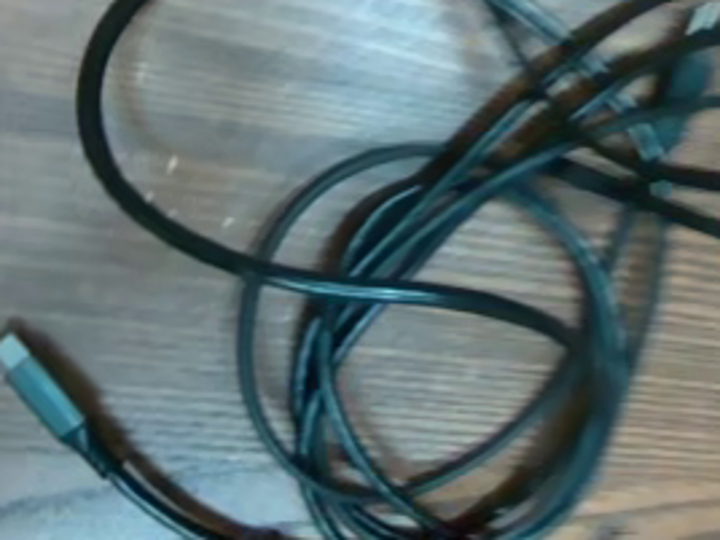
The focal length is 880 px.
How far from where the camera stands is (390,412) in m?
0.244

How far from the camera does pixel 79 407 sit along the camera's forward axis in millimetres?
234

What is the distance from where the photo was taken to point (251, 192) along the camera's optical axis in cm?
22.8

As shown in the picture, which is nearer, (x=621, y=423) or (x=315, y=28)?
(x=315, y=28)

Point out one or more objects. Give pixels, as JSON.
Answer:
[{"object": "cables", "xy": [627, 108]}]

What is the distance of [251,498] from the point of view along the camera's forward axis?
0.802 ft

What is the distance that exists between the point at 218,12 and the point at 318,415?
0.106 metres

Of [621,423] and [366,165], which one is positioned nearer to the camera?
[366,165]

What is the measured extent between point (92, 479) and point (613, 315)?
148 mm

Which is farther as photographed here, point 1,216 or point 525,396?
point 525,396

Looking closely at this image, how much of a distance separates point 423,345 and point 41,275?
0.099m

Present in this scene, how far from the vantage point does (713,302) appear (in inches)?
9.81

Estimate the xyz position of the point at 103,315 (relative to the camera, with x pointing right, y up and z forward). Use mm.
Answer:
(-64, -12, 230)

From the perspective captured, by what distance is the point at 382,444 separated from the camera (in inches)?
9.68

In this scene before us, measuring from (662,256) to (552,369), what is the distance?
46mm

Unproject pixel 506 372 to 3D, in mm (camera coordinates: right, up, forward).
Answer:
(42, -29, 246)

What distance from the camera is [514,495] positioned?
0.832 ft

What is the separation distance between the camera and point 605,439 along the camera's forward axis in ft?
0.802
